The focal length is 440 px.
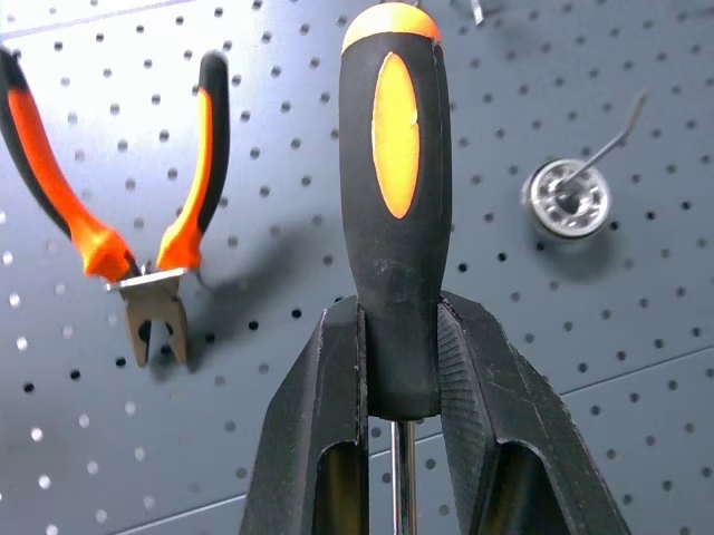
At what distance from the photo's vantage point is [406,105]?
0.086m

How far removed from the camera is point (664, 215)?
0.270m

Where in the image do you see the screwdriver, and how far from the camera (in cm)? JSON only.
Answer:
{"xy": [392, 201], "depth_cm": 8.7}

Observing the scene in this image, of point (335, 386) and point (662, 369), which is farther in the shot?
point (662, 369)

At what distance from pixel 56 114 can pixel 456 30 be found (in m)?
0.258

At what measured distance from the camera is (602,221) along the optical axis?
0.811 feet

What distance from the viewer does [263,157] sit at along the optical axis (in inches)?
10.41

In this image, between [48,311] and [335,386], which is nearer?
[335,386]

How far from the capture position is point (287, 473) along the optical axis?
0.190 ft

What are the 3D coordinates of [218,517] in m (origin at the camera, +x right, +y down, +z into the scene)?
(-0.075, 0.133, 0.235)

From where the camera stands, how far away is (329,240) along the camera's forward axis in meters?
0.256

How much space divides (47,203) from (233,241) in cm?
9.1

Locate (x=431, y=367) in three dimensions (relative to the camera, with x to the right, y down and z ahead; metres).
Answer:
(0.015, 0.019, 0.088)

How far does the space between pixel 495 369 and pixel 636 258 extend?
24.7 centimetres

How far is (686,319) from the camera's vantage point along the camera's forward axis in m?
0.263

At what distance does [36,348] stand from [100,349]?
0.120ft

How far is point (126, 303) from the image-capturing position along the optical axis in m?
0.222

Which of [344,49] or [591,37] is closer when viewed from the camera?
[344,49]
